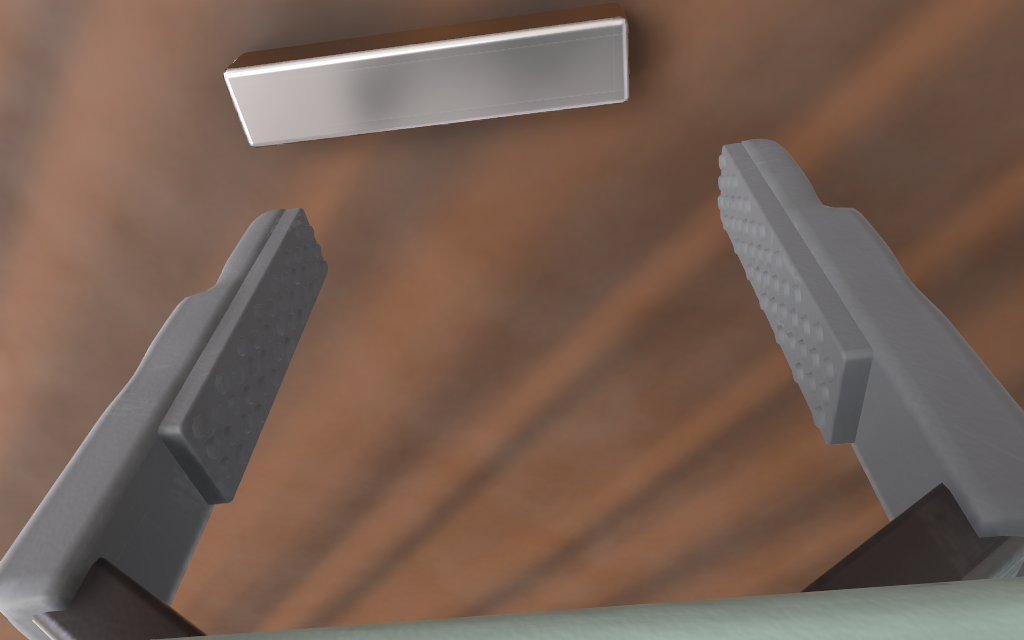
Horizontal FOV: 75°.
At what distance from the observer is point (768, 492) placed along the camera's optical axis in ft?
0.894

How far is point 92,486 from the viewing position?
0.078 m

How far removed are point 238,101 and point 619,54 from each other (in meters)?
0.091

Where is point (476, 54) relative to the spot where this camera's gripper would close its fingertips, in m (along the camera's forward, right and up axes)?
(0.020, -0.008, 0.039)

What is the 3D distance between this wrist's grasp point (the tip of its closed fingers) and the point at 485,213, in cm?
6.5

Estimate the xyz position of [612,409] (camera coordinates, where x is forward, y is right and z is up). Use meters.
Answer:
(0.245, 0.037, -0.033)

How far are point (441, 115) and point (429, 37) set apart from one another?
0.058ft

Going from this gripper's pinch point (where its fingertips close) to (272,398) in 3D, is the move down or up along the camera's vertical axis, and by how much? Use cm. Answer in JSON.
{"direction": "down", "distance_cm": 3.5}

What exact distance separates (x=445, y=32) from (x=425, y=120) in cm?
2.1

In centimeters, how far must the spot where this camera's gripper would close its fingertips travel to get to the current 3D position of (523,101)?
4.1

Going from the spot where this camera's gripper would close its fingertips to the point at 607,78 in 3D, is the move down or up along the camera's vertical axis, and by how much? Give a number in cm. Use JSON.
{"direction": "up", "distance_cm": 3.5}

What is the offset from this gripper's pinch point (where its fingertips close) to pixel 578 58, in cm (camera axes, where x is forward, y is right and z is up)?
(2.0, 1.5, 3.9)

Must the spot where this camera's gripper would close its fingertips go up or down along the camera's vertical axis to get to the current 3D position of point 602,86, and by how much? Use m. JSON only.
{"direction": "up", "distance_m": 0.033}

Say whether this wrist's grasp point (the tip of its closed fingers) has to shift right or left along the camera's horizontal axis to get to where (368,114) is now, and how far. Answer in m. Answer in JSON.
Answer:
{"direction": "left", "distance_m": 0.035}

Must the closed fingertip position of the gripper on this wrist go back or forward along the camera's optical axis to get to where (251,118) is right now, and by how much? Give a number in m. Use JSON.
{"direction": "forward", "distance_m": 0.031}

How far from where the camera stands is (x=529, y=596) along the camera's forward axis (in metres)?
0.324

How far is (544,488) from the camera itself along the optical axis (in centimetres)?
27.4

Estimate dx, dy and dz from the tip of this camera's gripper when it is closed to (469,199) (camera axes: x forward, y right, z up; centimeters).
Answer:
(6.1, -1.2, 1.3)

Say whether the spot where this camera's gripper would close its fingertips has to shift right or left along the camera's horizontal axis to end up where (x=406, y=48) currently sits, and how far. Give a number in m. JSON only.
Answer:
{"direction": "left", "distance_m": 0.024}

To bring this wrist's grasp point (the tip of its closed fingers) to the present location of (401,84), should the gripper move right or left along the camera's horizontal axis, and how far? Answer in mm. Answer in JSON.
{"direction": "left", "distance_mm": 26}
